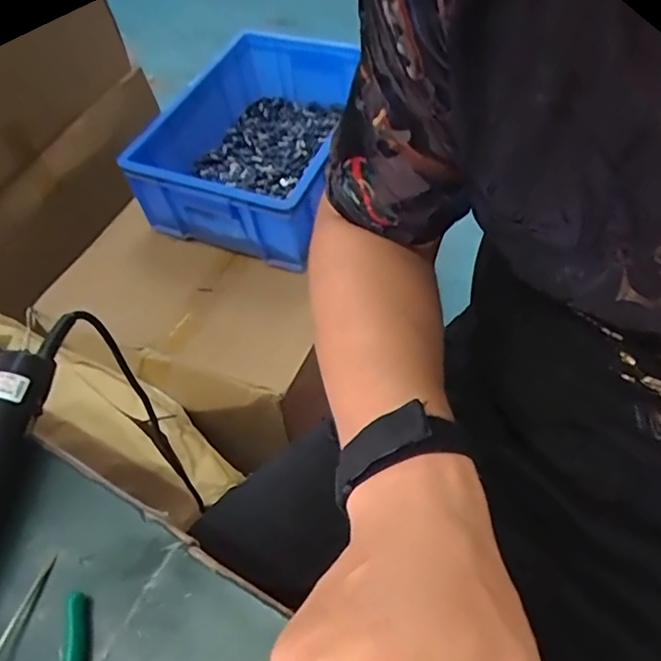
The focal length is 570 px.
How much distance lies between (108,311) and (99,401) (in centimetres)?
25.4

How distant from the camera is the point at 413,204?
1.141 feet

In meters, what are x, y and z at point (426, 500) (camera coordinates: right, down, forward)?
(0.040, 0.070, 0.236)

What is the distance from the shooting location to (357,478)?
0.874ft

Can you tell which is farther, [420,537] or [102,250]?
[102,250]

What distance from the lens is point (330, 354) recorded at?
32.9cm

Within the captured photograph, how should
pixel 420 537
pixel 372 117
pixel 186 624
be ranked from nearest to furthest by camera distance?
pixel 420 537
pixel 186 624
pixel 372 117

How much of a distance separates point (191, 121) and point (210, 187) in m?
0.234

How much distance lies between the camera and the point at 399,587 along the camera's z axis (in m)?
0.204

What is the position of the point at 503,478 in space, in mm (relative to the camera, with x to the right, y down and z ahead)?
(130, 111, 428)

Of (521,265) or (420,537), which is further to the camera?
(521,265)

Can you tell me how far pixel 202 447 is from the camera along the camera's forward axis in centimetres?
74.2

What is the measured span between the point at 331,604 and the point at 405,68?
249mm

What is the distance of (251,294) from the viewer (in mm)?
874

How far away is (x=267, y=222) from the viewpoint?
786 mm

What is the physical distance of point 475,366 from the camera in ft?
1.480

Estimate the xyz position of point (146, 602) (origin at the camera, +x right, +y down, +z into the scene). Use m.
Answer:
(-0.095, 0.141, 0.296)

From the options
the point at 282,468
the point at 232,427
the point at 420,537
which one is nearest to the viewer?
the point at 420,537

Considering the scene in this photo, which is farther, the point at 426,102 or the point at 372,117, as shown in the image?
the point at 372,117

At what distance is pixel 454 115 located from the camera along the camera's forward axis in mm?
288

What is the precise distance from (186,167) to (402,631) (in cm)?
93.1

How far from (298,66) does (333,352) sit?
82.5cm

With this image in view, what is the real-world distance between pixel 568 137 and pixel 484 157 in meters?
0.043
